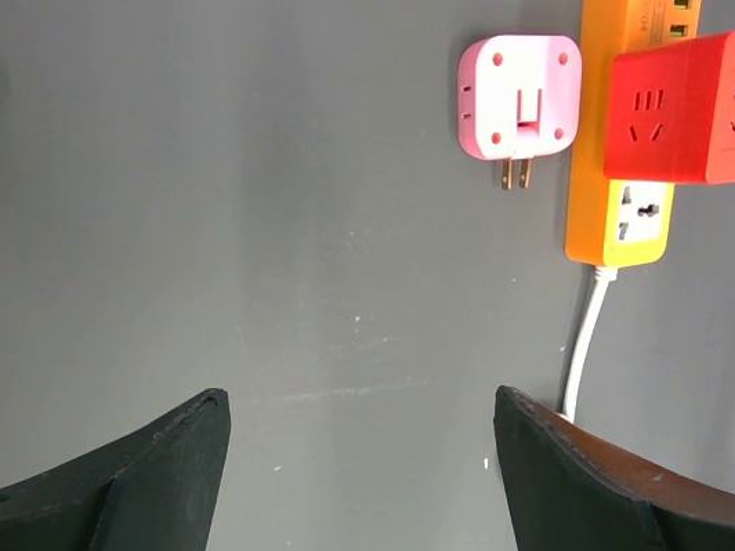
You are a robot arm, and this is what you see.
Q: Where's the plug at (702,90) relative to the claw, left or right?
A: right
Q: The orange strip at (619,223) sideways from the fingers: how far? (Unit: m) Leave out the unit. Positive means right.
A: +0.143
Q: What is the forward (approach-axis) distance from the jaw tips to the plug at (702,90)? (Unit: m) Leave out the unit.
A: 0.139
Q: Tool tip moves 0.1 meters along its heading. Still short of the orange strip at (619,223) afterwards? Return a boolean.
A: true
